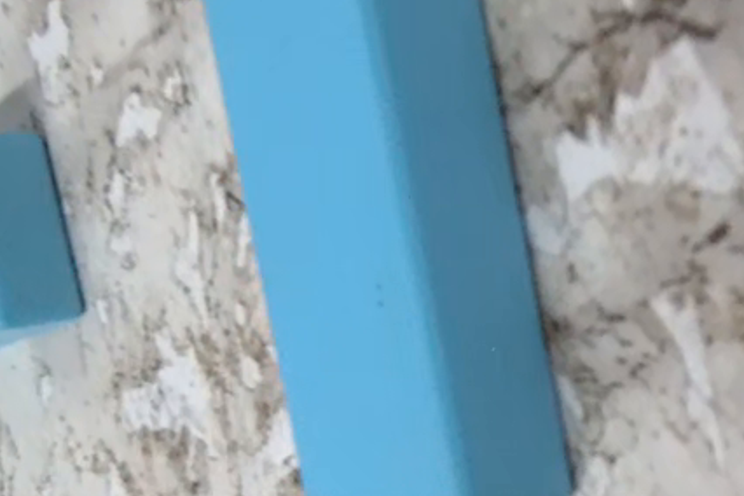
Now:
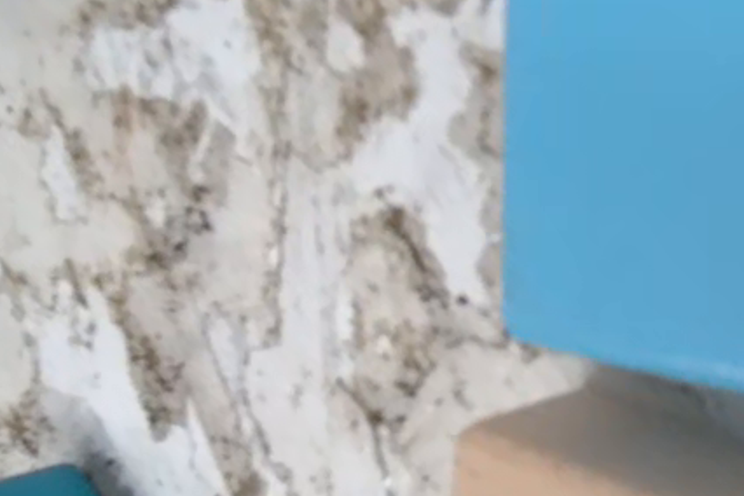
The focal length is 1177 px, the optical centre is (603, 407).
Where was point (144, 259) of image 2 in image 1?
out of view
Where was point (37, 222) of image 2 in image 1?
out of view
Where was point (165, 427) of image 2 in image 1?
out of view
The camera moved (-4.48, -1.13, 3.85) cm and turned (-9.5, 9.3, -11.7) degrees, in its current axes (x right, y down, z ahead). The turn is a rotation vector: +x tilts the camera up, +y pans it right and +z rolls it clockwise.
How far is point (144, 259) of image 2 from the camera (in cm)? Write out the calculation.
In image 1: out of view, so can't triangulate
Depth by eye ≈ 13.5 cm
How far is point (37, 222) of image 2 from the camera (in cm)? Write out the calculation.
In image 1: out of view, so can't triangulate
Depth by eye ≈ 14.8 cm
